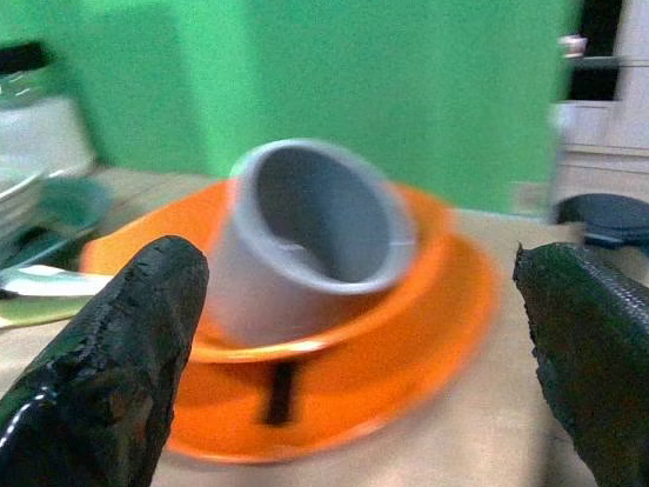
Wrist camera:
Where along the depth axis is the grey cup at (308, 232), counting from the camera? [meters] about 0.243 meters
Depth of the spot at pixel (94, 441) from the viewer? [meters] about 0.062 meters
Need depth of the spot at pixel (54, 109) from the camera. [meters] about 0.509 meters
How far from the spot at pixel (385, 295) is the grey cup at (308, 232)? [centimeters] about 6.1 centimeters
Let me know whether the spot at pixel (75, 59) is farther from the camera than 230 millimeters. yes
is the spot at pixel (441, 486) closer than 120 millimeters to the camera no
